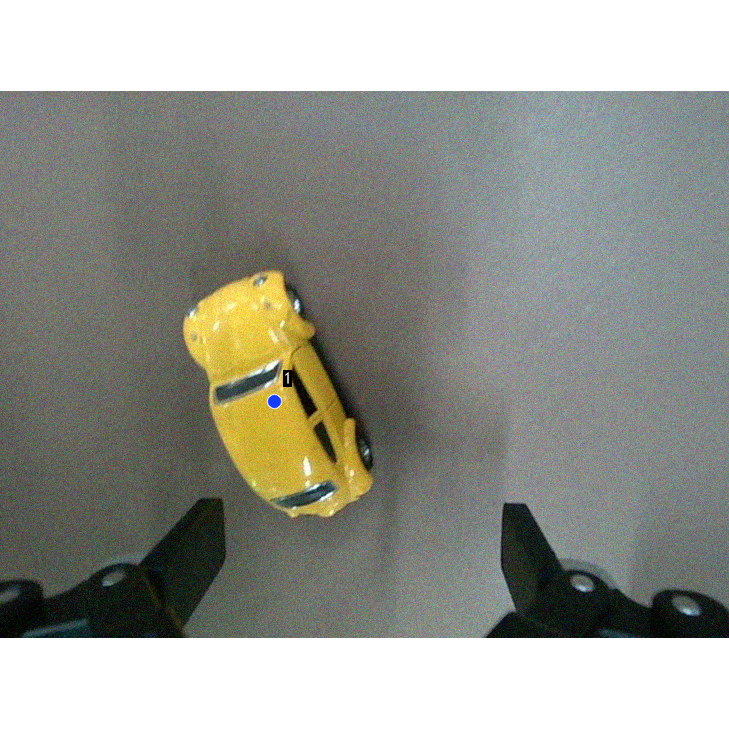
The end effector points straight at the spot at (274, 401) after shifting 0.033 metres to the left and 0.043 metres up.
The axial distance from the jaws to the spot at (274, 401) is 0.011 metres.
